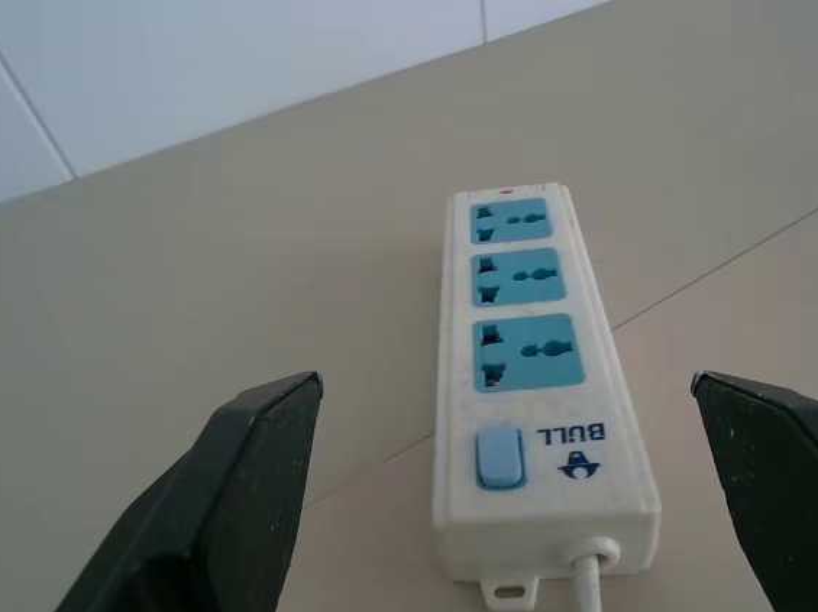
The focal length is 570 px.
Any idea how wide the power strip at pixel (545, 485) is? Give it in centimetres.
5.1
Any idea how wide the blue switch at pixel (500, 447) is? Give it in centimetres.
1.1
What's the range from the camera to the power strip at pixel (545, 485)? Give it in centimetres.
13.0
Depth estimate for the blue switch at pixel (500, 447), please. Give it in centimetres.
13.6
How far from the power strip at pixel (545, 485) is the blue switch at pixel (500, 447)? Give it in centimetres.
1.4
